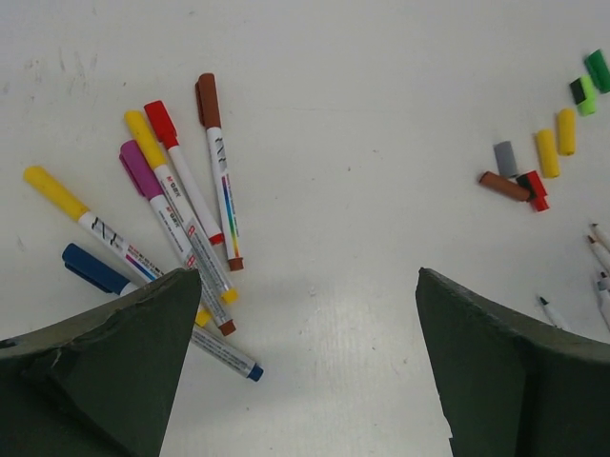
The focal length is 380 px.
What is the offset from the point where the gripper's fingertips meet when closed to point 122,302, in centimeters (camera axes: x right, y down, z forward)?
(-5.2, 0.2, -4.5)

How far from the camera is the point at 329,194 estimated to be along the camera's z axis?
0.28 metres

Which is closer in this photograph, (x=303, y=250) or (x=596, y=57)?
(x=303, y=250)

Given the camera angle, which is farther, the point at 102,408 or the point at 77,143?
the point at 77,143

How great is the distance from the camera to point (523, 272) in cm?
29.7

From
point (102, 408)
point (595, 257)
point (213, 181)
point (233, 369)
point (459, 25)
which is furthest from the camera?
point (459, 25)

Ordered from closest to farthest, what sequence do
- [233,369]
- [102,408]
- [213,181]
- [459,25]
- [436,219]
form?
[102,408]
[233,369]
[213,181]
[436,219]
[459,25]

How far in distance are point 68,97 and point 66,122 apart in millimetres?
18

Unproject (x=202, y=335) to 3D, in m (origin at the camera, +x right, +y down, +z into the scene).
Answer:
(-0.063, 0.063, 0.228)

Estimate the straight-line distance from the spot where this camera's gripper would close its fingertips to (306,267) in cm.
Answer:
11.1

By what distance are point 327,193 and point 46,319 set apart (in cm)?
19.6

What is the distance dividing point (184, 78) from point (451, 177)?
0.22 m

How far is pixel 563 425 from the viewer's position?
2.51 inches

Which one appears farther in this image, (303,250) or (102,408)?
(303,250)

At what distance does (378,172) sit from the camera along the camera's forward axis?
11.33 inches

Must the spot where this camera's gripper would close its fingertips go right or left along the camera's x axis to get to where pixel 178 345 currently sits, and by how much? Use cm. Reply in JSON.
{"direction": "left", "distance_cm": 4.4}

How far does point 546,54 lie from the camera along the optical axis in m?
0.35

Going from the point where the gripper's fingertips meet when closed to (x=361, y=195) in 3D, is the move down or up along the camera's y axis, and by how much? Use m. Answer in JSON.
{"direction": "up", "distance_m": 0.046}

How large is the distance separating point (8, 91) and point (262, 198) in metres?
0.18

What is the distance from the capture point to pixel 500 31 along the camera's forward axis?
34.7cm

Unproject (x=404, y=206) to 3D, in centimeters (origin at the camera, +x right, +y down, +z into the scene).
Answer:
(7.6, -2.0, 28.6)

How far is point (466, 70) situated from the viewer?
12.90 inches

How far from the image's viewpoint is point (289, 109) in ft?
0.93

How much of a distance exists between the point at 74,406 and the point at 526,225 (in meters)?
0.33

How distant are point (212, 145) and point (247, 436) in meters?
0.19

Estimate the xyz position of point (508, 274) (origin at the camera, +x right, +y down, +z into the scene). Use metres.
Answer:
(0.160, 0.034, 0.293)

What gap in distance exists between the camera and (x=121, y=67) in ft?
0.86
